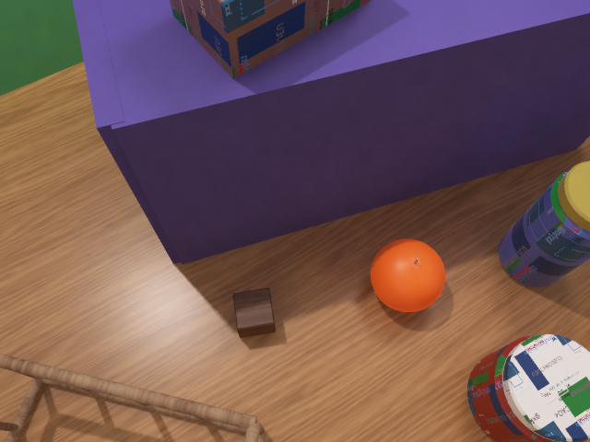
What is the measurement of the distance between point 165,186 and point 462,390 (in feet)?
1.104

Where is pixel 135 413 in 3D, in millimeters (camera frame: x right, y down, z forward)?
(-150, 181, 460)

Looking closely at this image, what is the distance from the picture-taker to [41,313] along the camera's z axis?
0.500m

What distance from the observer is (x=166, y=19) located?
356 mm

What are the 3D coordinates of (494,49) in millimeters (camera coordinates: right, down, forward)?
(149, -129, 368)

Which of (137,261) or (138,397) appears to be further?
(137,261)

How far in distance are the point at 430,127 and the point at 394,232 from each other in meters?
0.145

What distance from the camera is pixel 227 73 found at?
335 mm

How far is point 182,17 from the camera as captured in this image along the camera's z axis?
13.49 inches

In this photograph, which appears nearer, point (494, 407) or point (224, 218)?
point (494, 407)

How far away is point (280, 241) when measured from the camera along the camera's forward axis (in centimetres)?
54.0

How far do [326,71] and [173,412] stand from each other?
32.9cm

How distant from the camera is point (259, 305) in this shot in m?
0.471

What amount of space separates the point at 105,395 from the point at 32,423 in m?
0.071

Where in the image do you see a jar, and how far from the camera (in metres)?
(533, 390), 0.384 metres

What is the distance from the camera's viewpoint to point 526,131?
0.510 m

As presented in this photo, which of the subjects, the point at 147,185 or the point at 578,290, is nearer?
the point at 147,185

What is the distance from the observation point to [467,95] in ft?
1.353
